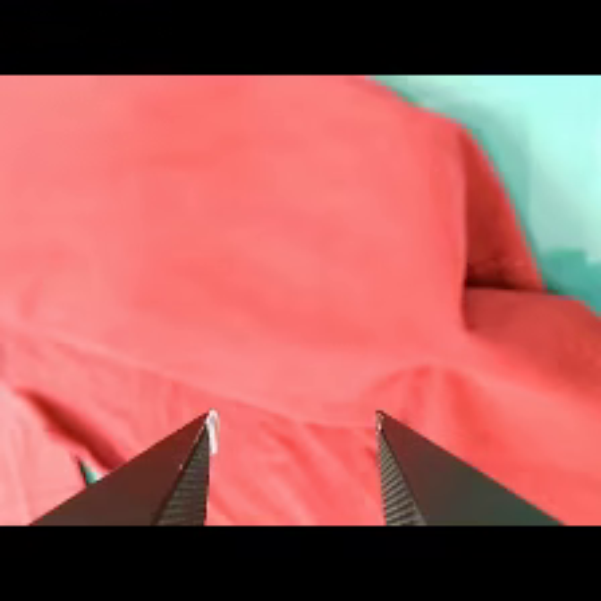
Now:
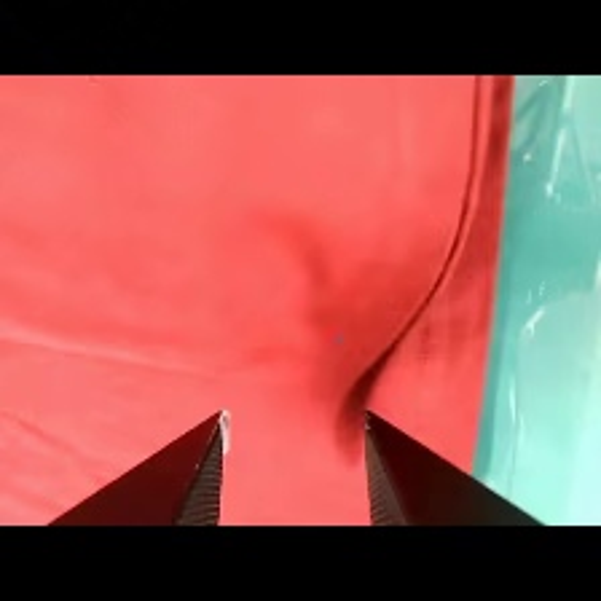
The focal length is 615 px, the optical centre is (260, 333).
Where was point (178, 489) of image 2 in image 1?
on the gripper
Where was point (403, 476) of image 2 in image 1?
on the gripper
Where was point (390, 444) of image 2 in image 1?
on the gripper
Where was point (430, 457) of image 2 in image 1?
on the gripper
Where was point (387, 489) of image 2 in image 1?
on the gripper
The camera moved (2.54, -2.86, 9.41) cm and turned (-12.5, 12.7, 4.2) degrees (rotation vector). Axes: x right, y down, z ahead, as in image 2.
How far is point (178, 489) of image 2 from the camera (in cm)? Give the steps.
Same point in image 1: it moves with the camera, so can't triangulate
Depth ≈ 11.9 cm
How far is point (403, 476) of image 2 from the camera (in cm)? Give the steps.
Same point in image 1: it moves with the camera, so can't triangulate
Depth ≈ 13.0 cm
